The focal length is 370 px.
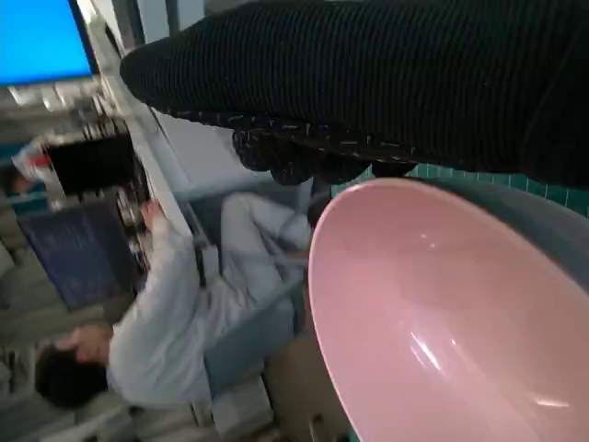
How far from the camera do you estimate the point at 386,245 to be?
0.485ft

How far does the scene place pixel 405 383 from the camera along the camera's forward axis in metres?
0.17

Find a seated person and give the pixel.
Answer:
[161, 323]

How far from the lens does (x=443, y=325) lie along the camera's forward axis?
16.3cm

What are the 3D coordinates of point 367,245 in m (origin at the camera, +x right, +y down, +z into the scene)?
(0.030, 0.010, 0.148)

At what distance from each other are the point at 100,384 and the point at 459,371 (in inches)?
47.11

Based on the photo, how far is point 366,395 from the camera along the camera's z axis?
0.17 metres

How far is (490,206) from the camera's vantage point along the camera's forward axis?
0.248 ft

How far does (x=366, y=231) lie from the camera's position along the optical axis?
14.1 cm

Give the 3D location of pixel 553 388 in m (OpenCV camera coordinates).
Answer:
(0.089, 0.058, 0.127)

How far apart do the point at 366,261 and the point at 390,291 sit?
0.02m

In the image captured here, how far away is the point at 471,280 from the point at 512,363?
0.03 m

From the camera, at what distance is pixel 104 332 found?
1.14m

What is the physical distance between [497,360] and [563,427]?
2.7cm

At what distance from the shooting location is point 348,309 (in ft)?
0.55
